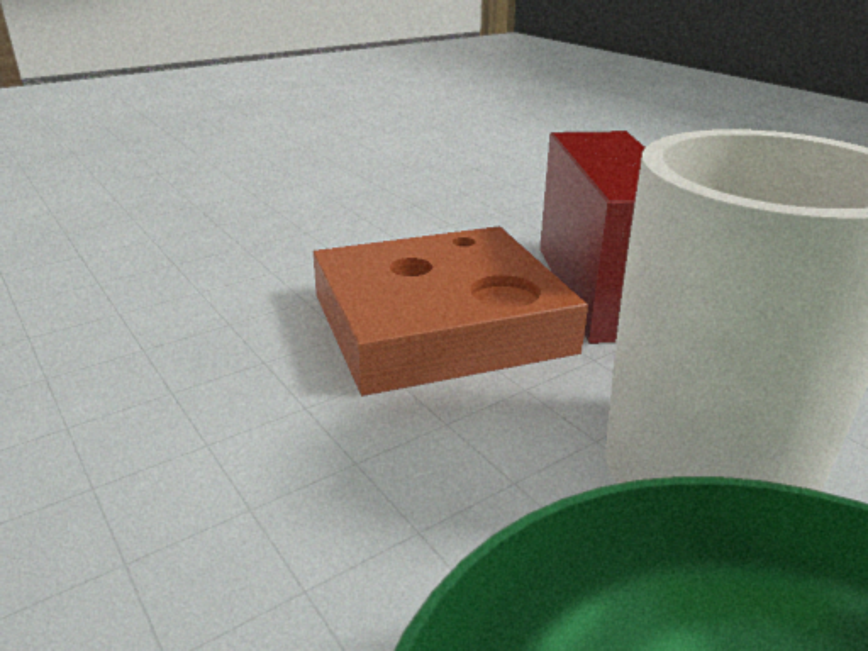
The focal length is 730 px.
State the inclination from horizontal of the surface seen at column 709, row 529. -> ~78 degrees
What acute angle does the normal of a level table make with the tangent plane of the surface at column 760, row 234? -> ~0 degrees
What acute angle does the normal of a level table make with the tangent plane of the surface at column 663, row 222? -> ~0 degrees
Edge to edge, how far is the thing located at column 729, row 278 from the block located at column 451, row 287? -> ~3.5 cm
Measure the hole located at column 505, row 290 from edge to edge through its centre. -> ~2.5 cm
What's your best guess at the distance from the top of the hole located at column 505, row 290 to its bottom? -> ~0.5 cm
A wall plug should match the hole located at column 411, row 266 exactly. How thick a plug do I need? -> ~1.7 cm
